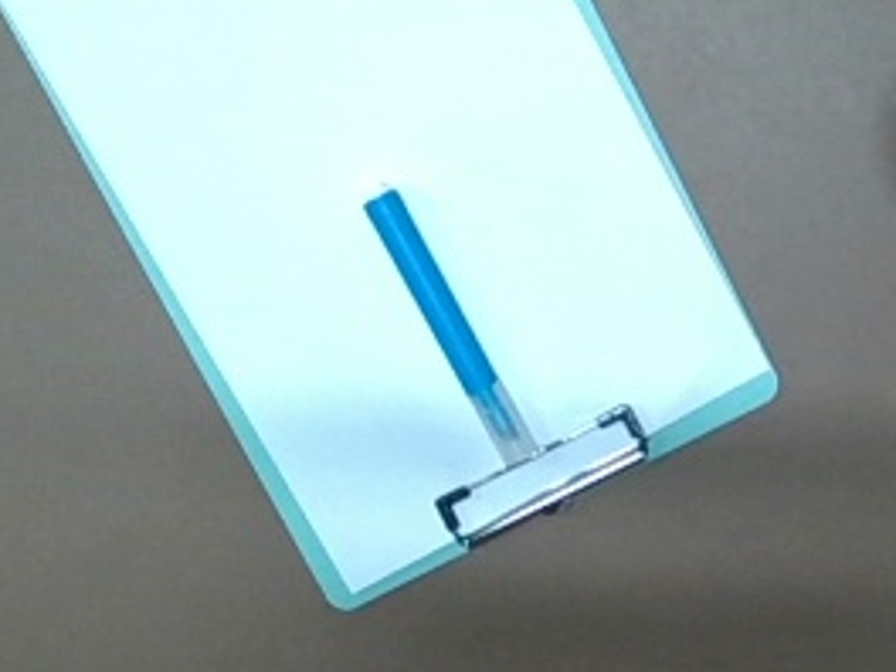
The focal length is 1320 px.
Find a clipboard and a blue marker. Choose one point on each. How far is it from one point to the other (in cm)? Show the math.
Clipboard: pixel (334, 18), depth: about 55.1 cm
Blue marker: pixel (402, 232), depth: about 55.2 cm
Difference in the image plane: about 9.4 cm
Depth difference = 55.2 - 55.1 = 0.1 cm
Distance = sqrt(difference in the image plane^2 + depth difference^2) = sqrt(9.4^2 + 0.1^2) = 9.4 cm
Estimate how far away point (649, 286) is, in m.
0.566
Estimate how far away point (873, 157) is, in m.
0.558
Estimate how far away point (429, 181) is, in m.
0.560
